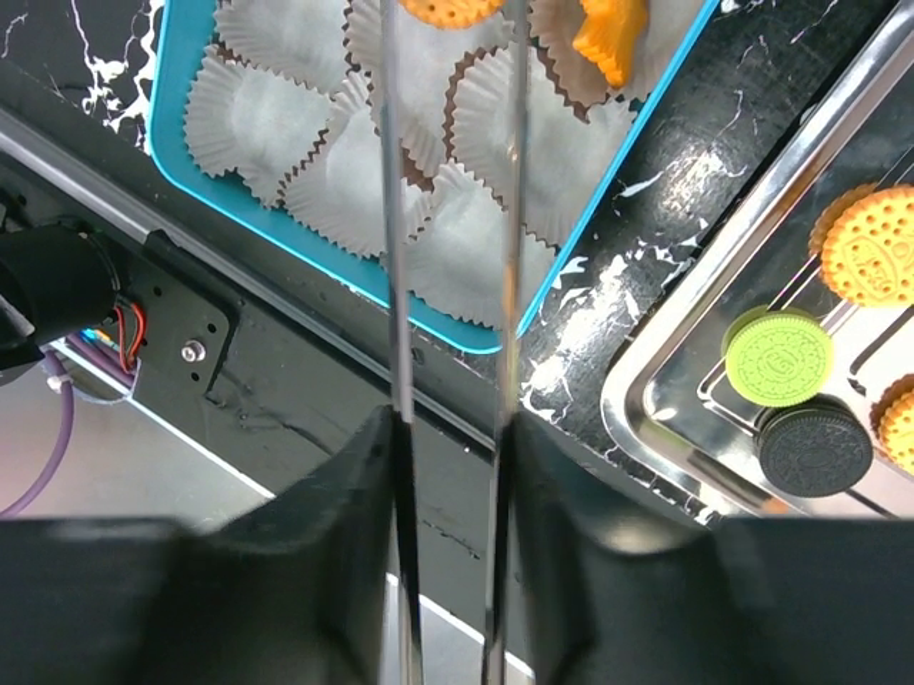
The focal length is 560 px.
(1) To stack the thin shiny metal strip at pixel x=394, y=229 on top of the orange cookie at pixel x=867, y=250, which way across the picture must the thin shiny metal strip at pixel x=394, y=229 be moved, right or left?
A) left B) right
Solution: B)
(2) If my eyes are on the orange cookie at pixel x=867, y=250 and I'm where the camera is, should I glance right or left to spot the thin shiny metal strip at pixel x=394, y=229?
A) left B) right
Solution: A)
